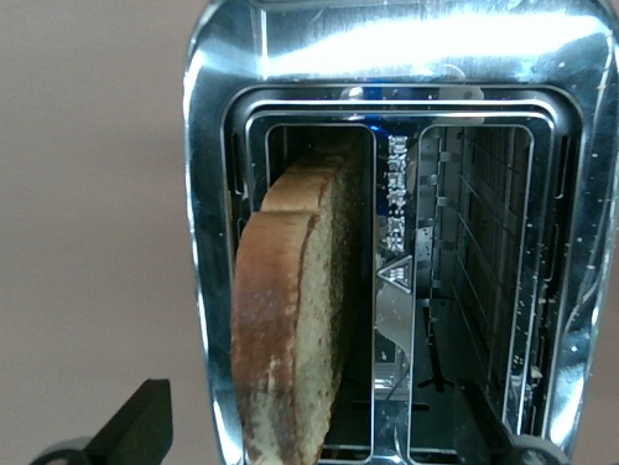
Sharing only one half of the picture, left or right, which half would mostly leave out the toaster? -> Left
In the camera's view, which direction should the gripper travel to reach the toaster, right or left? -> Right
